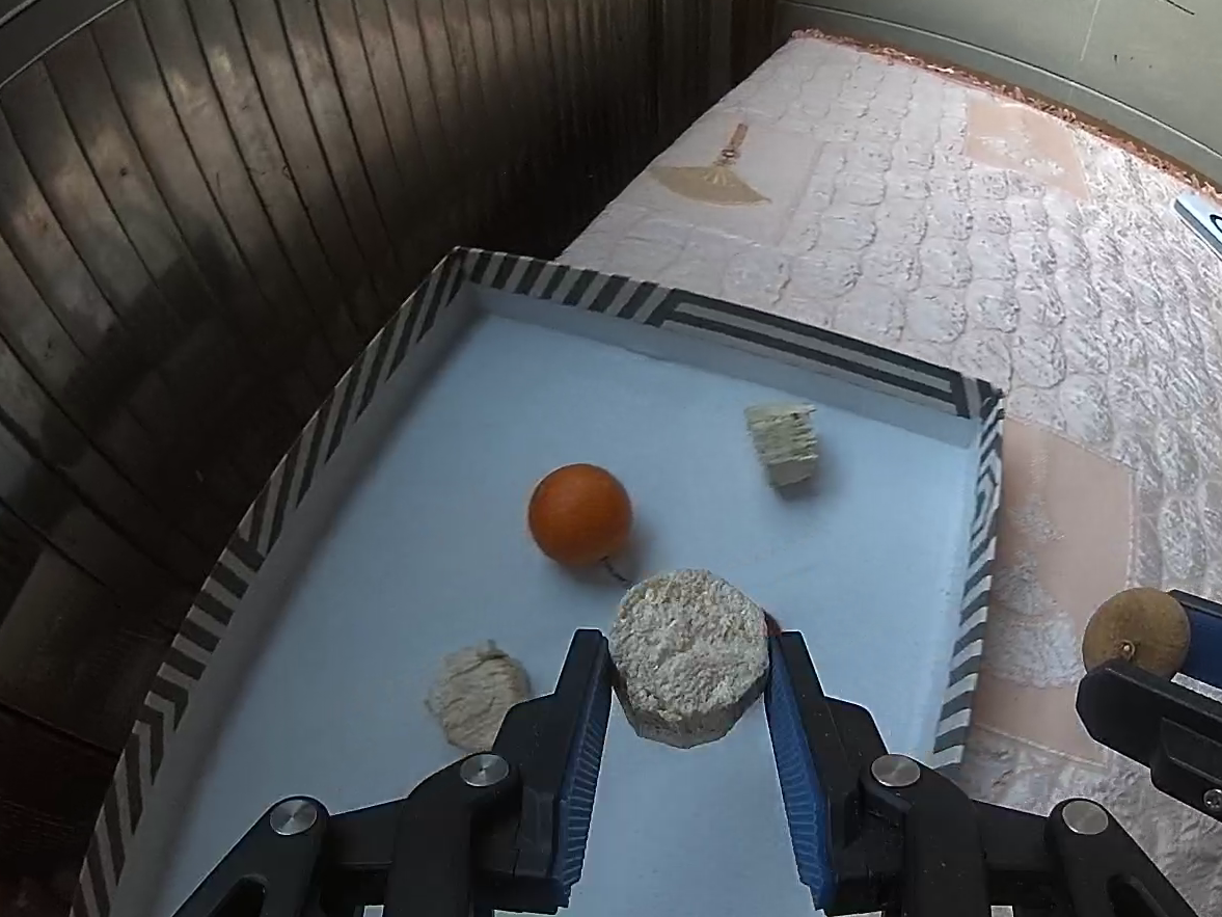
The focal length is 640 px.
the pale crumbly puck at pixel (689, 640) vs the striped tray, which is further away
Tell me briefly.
Farther: the striped tray
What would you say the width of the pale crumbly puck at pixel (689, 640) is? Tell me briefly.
28 mm, roughly.
